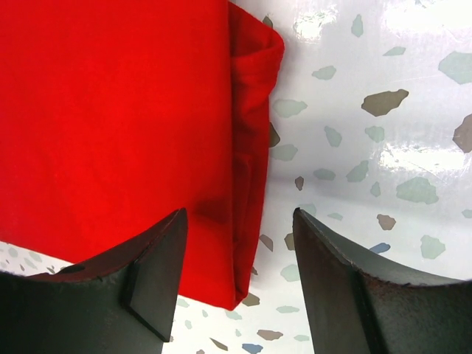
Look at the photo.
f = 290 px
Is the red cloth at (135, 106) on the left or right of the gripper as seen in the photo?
left
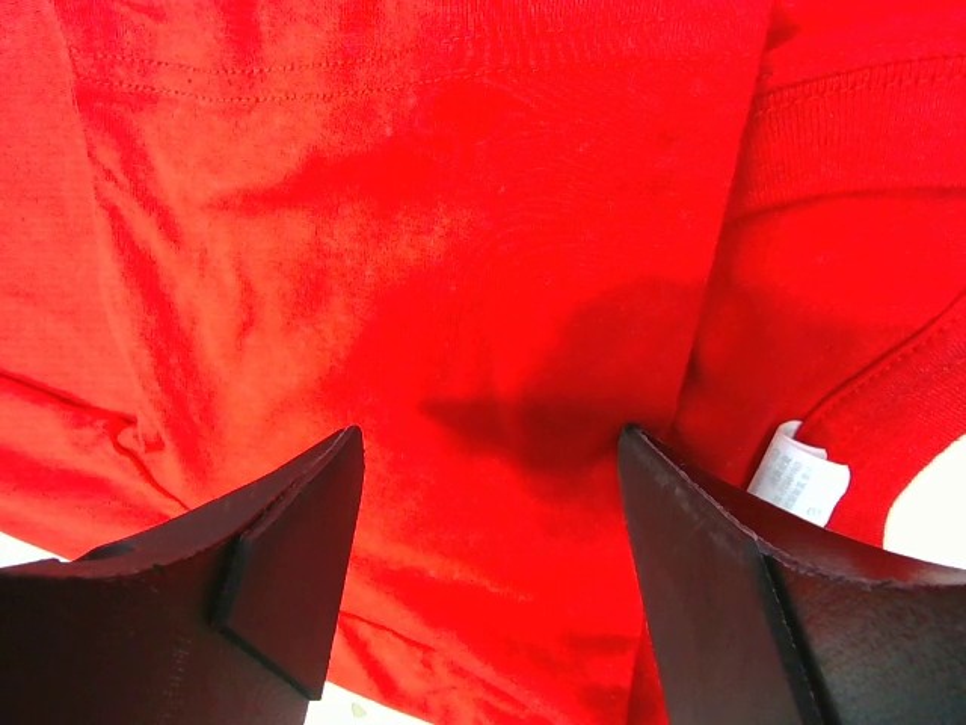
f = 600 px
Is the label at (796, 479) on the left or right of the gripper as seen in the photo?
right
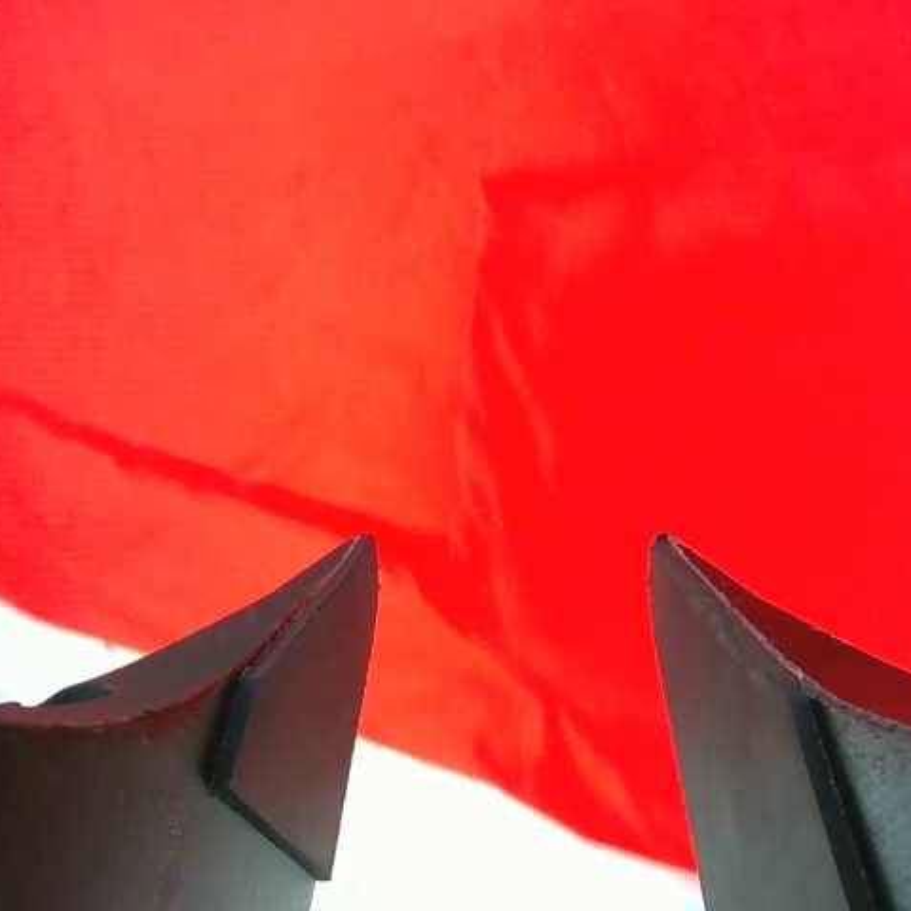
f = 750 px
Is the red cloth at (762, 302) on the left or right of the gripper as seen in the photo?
right
